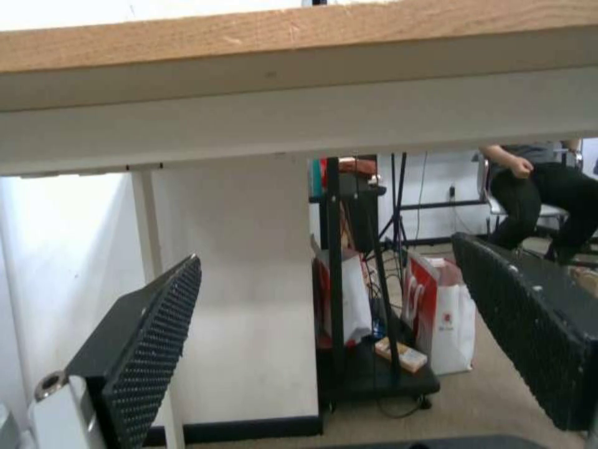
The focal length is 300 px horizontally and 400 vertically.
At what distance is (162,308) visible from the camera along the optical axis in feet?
0.307

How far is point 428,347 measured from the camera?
1.173 meters

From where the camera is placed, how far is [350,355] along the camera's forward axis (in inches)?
46.27

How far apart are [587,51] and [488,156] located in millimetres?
1935

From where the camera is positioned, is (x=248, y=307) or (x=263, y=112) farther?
(x=248, y=307)

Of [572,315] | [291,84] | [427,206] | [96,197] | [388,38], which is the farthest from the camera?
[427,206]

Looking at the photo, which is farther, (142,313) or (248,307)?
(248,307)

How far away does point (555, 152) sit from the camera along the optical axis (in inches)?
72.10

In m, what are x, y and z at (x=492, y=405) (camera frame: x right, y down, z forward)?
(0.659, 0.447, 1.012)

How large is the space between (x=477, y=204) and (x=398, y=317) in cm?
183.3

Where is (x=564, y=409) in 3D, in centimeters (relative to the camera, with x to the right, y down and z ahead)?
(6.1, 3.1, 6.9)

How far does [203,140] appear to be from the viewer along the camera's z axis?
0.303 m

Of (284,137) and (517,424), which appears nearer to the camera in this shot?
(284,137)

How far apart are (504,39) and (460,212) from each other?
3052mm

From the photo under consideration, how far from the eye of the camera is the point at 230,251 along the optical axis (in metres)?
0.887

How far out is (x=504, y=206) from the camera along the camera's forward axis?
179.6cm

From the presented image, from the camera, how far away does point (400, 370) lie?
107.2 centimetres

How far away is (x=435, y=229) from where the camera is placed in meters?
2.952

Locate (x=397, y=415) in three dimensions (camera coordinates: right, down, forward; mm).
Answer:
(335, 466, 1008)

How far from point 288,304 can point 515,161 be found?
5.366ft

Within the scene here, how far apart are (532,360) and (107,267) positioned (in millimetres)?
1035

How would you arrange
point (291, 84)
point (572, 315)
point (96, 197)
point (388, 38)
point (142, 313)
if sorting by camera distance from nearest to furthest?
point (572, 315) → point (142, 313) → point (388, 38) → point (291, 84) → point (96, 197)

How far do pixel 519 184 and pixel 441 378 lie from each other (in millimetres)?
1144
